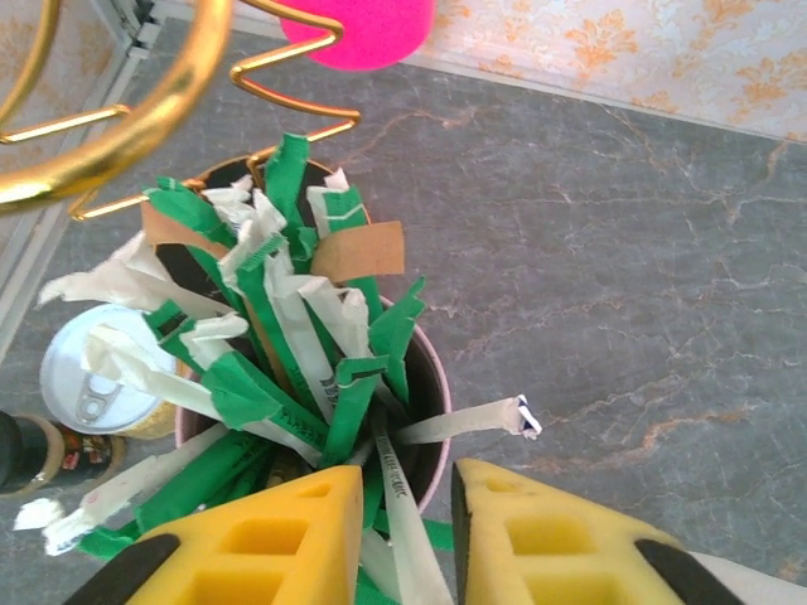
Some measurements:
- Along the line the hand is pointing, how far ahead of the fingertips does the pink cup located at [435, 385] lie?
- 3.6in along the approach axis.
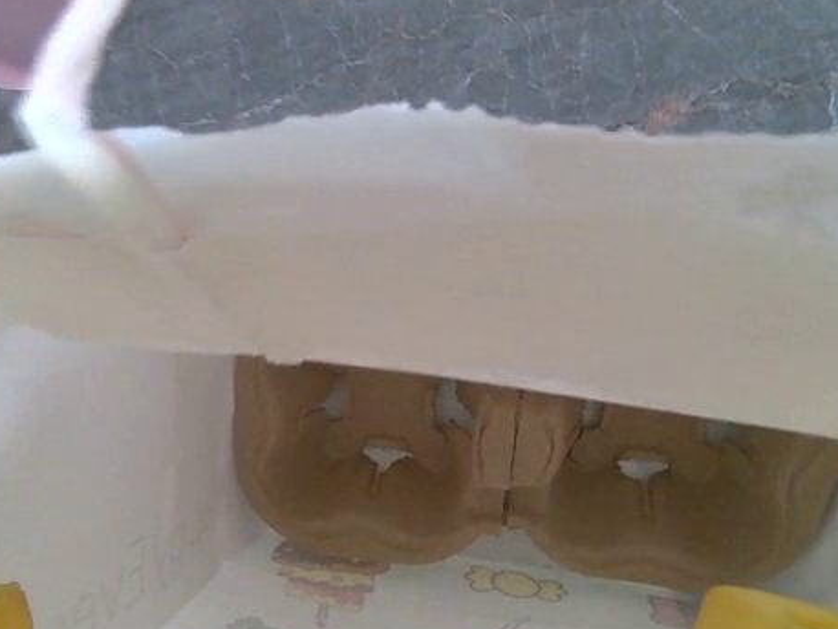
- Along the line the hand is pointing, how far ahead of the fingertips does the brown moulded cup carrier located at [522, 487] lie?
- 6.1in along the approach axis.
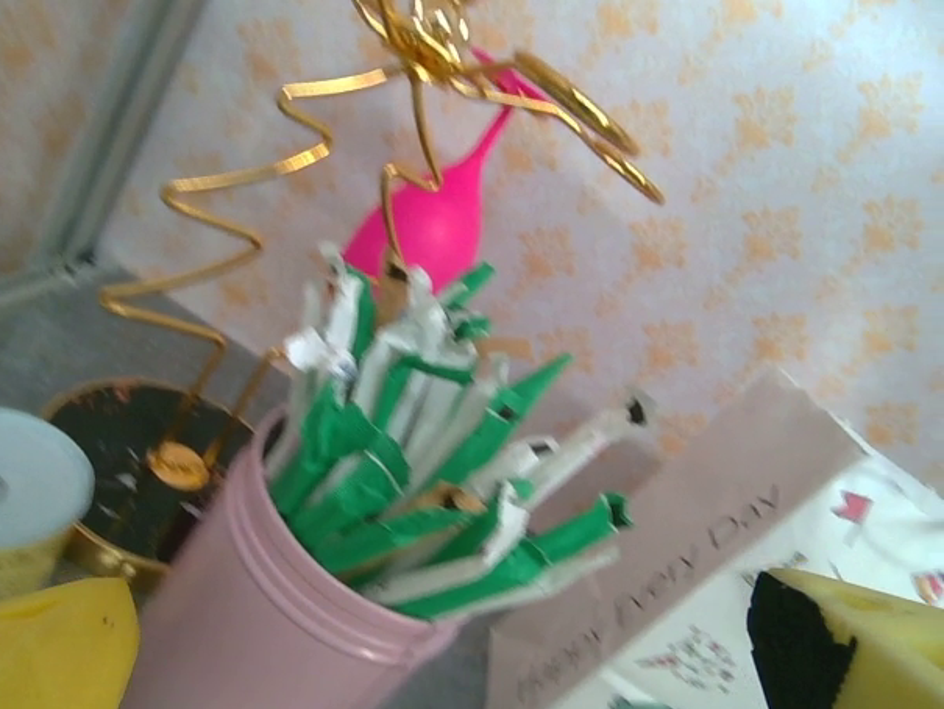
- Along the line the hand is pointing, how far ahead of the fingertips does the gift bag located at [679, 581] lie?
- 6.3in along the approach axis.
